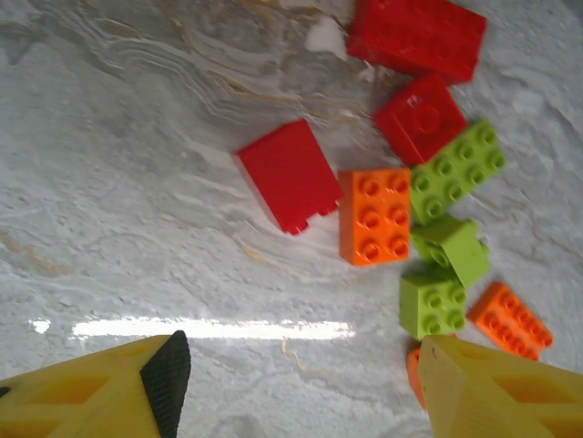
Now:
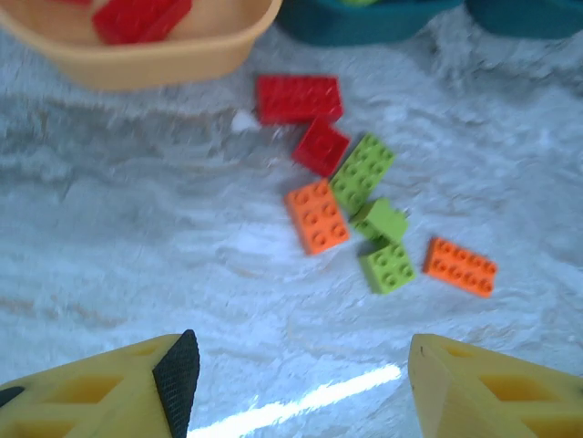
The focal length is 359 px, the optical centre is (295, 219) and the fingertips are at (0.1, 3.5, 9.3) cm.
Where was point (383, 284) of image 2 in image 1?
[422, 327]
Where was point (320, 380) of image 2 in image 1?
[299, 406]
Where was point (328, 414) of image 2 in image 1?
out of view
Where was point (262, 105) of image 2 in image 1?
[364, 24]
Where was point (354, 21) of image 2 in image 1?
out of view
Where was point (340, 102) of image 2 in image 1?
[475, 63]
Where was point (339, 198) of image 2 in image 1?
[412, 199]
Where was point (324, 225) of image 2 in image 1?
[383, 233]
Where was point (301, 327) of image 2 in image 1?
[299, 341]
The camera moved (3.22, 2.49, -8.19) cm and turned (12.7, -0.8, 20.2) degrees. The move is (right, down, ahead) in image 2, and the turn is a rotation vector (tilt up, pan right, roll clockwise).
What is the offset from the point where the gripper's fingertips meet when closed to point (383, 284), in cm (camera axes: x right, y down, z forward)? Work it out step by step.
Same point in image 1: (422, 327)
Lens distortion: small
Corrected for the turn = (422, 327) rotated by (-12.7, 0.8, -20.2) degrees = (485, 362)
Shift in x = 485 - 383 = 102 px
Pixels from centre = 485 - 295 = 190 px
Depth = (focal length * move right - pixels from centre * move ahead) / shift = (359 * 3.22 - 190 * (-8.19)) / 102 = (1155.98 - (-1556.1)) / 102 = 2712.08 / 102 = 26.6 cm
Right of the camera = (x - centre x) * depth / focal length = (383 - 295) * 26.6 / 359 = 6.5 cm
Down from the camera = (y - centre y) * depth / focal length = (284 - 219) * 26.6 / 359 = 4.8 cm
Offset = (right, down, depth) - fingertips = (6.5, 4.8, 26.6) - (0.1, 3.5, 9.3) = (6.4, 1.3, 17.3) cm
Between the fingers? no
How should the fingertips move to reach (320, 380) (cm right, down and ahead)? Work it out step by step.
Same point in image 1: (299, 406)
Lens distortion: small
Corrected for the turn = (299, 406) rotated by (-12.7, 0.8, -20.2) degrees = (395, 504)
Shift in y = 504 - 380 = 124 px
Pixels from centre = 504 - 219 = 285 px
Depth = (focal length * move down - pixels from centre * move ahead) / shift = (359 * 2.49 - 285 * (-8.19)) / 124 = (893.91 - (-2334.15)) / 124 = 3228.06 / 124 = 26.0 cm
Right of the camera = (x - centre x) * depth / focal length = (320 - 295) * 26.0 / 359 = 1.8 cm
Down from the camera = (y - centre y) * depth / focal length = (380 - 219) * 26.0 / 359 = 11.7 cm
Offset = (right, down, depth) - fingertips = (1.8, 11.7, 26.0) - (0.1, 3.5, 9.3) = (1.7, 8.2, 16.7) cm
Between the fingers? no
